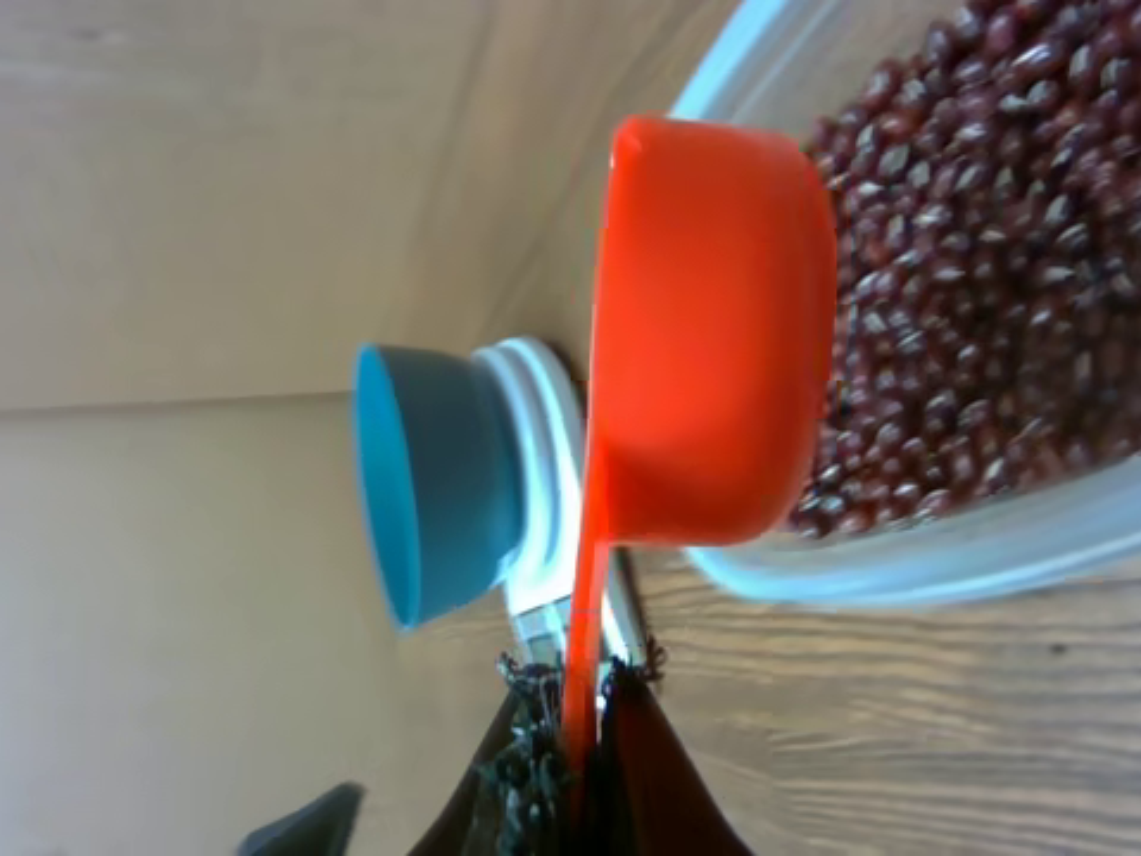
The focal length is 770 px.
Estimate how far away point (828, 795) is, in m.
0.274
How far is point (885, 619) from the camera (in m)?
0.241
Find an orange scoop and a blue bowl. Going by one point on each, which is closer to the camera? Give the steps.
Orange scoop: pixel (716, 241), depth: about 9.3 cm
Blue bowl: pixel (436, 464), depth: about 37.8 cm
Compare the depths: 9.3 < 37.8
Closer: orange scoop
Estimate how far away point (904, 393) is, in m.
0.172
